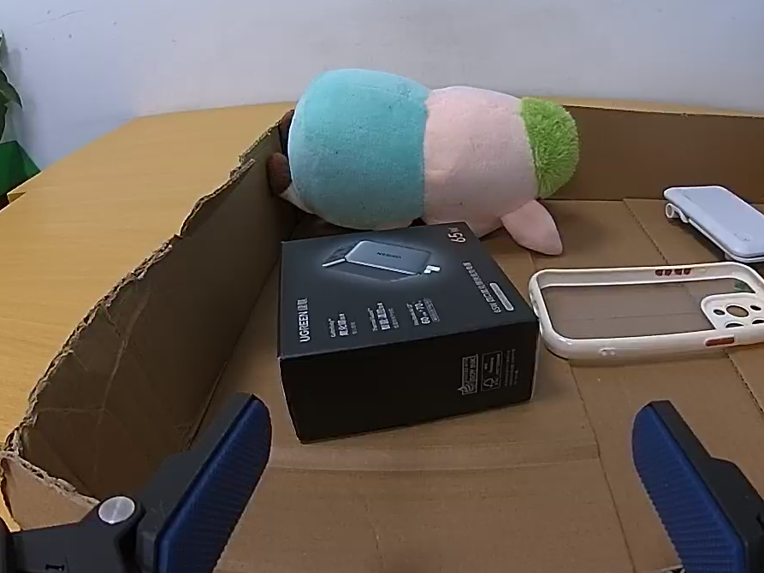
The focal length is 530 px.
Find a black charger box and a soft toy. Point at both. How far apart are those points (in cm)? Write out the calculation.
Black charger box: pixel (401, 327), depth ~ 19.3 cm
Soft toy: pixel (377, 149), depth ~ 29.9 cm
Offset across the image ~ 9.2 cm
Depth offset = 29.9 - 19.3 = 10.6 cm
Distance = sqrt(offset across the image**2 + depth offset**2) = sqrt(9.2**2 + 10.6**2) = 14.0 cm
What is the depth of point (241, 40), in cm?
81.0
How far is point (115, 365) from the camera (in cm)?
15.3
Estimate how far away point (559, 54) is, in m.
0.846
